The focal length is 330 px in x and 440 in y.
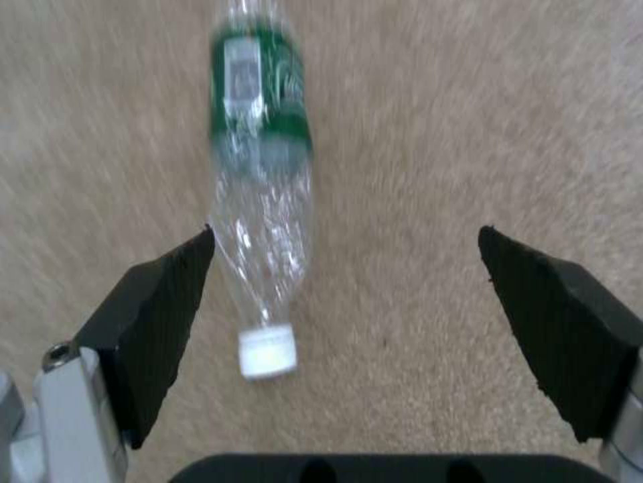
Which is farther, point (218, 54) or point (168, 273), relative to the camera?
point (218, 54)

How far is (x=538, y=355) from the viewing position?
0.304 ft

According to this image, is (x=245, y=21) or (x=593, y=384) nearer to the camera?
(x=593, y=384)

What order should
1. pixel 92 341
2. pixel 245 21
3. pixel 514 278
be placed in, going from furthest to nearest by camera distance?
pixel 245 21 > pixel 514 278 > pixel 92 341

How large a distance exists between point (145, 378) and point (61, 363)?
18 mm

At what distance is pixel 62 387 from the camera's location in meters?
0.063

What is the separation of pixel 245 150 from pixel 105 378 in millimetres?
164

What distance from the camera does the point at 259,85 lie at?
0.217 meters

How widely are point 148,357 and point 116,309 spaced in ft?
0.038

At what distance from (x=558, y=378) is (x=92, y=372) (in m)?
0.112

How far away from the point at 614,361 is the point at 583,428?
17 mm

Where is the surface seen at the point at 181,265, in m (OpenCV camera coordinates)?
(-0.043, 0.005, 0.100)

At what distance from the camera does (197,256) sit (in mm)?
113

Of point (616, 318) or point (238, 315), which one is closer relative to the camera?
point (616, 318)

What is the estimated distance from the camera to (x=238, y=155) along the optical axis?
22.0cm

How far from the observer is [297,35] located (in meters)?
0.314

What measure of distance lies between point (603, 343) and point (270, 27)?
0.717ft

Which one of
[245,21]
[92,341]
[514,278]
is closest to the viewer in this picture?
[92,341]

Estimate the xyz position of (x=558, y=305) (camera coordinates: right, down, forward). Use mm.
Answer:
(62, 12, 85)

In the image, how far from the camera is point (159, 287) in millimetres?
87

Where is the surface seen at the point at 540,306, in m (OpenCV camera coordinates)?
(0.062, 0.014, 0.091)

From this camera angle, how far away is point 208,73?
307 mm

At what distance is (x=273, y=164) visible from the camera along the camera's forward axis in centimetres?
22.5
